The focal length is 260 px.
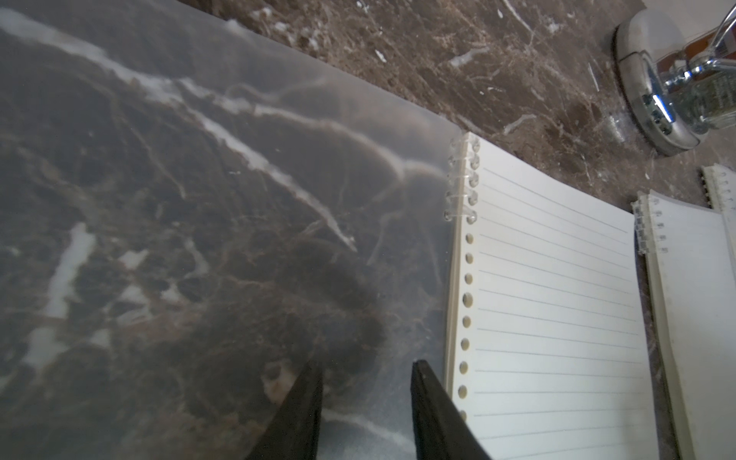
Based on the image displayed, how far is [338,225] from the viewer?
0.112 m

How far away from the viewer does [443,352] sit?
0.404 ft

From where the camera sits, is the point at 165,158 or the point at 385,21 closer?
the point at 165,158

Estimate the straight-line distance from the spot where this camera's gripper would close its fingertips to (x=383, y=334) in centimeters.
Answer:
2.1

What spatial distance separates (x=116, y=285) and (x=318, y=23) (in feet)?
0.426

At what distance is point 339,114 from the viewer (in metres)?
0.121

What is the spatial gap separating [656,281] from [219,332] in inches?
12.32

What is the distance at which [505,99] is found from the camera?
175 mm

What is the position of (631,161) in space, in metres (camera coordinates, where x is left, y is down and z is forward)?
(-0.245, -0.058, 0.237)

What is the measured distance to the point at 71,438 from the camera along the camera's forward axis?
71 mm

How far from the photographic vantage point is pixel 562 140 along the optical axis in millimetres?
195

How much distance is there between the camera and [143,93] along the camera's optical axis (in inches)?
3.57

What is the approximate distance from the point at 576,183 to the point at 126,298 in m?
0.266

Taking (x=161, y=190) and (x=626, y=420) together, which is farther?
(x=626, y=420)

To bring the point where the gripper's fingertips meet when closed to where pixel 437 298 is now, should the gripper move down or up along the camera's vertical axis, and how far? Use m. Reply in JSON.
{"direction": "up", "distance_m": 0.019}

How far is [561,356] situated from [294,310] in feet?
0.522

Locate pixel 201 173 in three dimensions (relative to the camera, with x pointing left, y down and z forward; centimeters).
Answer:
(6.0, -1.9, 9.4)

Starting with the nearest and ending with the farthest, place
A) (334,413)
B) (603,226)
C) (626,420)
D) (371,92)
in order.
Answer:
(334,413) → (371,92) → (626,420) → (603,226)

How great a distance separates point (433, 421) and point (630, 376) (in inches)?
8.18

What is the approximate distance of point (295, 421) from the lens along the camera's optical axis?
6.7 cm

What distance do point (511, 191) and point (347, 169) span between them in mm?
106

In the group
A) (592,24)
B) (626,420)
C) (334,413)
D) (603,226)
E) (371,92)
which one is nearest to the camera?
(334,413)

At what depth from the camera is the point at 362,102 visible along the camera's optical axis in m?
0.127

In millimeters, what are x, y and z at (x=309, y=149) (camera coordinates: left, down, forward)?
(24, -33, 112)

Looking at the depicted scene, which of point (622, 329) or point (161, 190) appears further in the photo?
point (622, 329)

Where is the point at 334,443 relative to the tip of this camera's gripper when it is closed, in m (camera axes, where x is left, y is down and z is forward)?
(0.012, 0.026, 0.002)

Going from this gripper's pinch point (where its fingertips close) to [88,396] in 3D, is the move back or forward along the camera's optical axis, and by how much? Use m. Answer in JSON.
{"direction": "back", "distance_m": 0.022}
